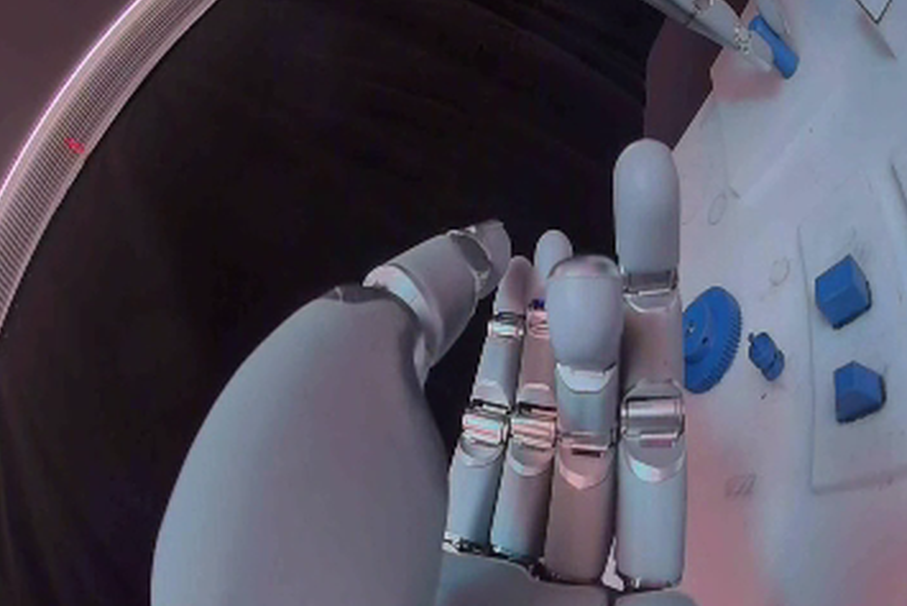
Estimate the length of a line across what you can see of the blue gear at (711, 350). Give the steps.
Real size ≈ 5.4 cm
Edge pixels: (711, 287), (711, 387)
Apparent size = 387 - 287 = 100 px
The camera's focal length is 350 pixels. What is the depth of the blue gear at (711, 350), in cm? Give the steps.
Distance = focal length × real size / apparent size = 350 × 5.4 / 100 = 18.9 cm
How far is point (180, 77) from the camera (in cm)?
85.5
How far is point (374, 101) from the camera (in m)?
0.749
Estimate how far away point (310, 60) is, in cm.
81.1
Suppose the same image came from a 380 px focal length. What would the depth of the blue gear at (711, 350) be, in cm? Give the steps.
Distance = focal length × real size / apparent size = 380 × 5.4 / 100 = 20.5 cm
